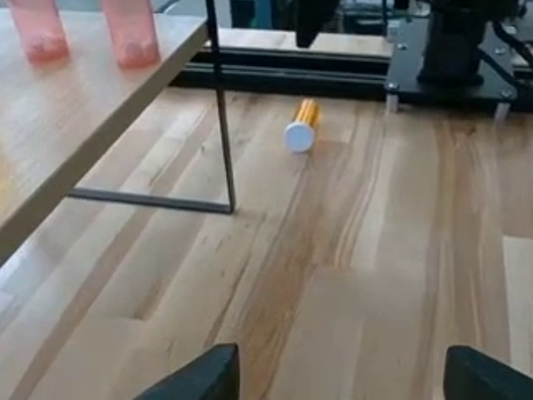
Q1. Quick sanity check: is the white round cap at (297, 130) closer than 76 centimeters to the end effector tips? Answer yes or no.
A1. Yes

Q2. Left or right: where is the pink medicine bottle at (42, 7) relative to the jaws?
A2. For the pink medicine bottle at (42, 7), it's left.

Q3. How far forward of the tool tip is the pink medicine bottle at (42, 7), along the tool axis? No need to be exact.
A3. 8 inches from the fingertips.

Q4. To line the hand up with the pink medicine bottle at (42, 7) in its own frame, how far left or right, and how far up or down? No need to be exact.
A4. You'd move 6 inches to the left and 4 inches up.

